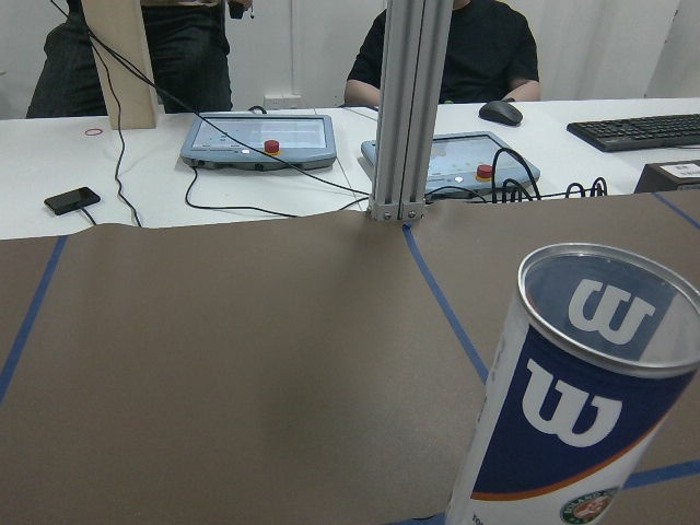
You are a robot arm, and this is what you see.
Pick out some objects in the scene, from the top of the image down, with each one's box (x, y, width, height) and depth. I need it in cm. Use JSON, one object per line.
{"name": "aluminum profile post", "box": [370, 0, 83, 222], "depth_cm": 52.1}
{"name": "black computer mouse", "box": [479, 101, 44, 25], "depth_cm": 123.2}
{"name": "black keyboard", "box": [567, 114, 133, 38], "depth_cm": 120.8}
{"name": "small black device", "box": [634, 161, 66, 33], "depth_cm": 88.6}
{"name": "small black device", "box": [44, 187, 57, 28], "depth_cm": 84.4}
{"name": "tennis ball can", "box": [446, 244, 254, 281], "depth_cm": 25.5}

